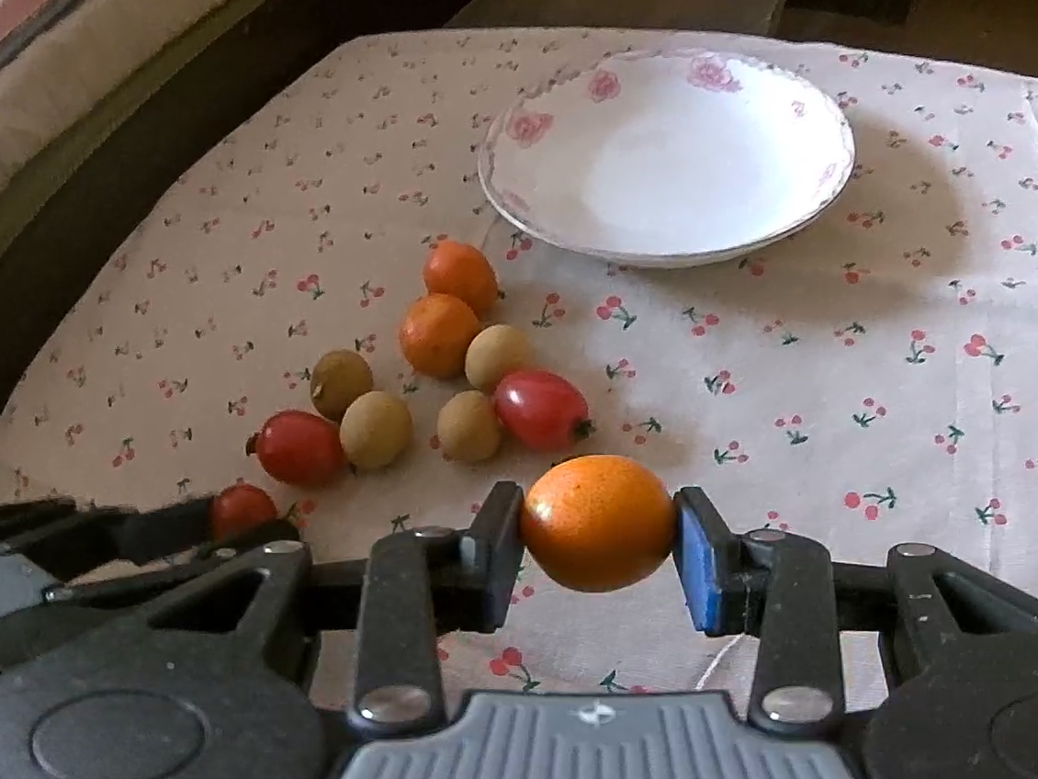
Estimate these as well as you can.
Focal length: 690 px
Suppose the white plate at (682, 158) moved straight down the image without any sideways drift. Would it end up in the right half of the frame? Yes
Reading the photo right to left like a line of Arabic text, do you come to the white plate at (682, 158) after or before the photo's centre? Before
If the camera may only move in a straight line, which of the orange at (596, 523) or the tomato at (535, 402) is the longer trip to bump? The tomato
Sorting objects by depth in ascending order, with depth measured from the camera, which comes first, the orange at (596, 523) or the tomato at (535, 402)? The orange
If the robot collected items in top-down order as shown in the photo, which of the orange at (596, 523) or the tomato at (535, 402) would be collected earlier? The tomato
